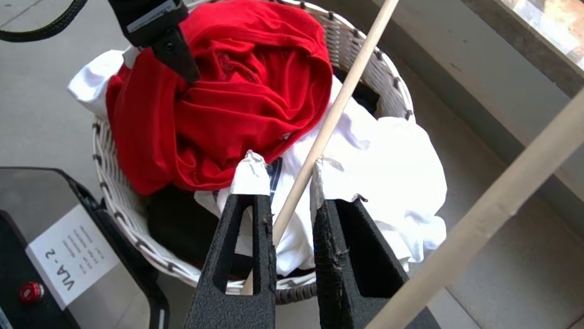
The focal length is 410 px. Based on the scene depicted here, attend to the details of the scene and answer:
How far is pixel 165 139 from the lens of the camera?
1.283ft

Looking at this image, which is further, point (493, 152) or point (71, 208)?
point (493, 152)

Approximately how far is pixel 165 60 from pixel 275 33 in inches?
6.45

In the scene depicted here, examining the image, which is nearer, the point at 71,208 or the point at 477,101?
the point at 71,208

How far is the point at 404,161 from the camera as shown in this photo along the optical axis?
1.294 ft

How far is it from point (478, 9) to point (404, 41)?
0.685ft

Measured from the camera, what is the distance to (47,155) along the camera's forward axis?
2.703ft

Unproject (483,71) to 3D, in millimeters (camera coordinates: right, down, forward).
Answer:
(299, -146, 693)

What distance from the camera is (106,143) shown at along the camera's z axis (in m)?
0.473

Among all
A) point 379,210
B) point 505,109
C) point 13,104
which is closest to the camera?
point 379,210

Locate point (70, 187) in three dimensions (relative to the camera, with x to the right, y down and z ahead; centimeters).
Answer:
(-29.8, 3.1, 53.2)

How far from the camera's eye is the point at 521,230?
0.752 meters

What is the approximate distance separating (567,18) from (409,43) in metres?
0.276

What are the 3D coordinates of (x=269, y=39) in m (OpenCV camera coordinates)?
(-0.026, -0.135, 0.457)

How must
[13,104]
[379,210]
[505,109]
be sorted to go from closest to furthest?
1. [379,210]
2. [505,109]
3. [13,104]

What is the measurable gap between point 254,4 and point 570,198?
0.593 metres

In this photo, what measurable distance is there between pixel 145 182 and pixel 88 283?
17.9cm

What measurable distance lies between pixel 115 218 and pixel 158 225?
47 mm

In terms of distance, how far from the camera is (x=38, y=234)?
515mm

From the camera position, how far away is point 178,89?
1.288 ft

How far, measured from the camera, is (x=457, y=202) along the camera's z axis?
775mm

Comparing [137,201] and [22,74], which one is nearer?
[137,201]

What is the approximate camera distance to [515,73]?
0.638 metres
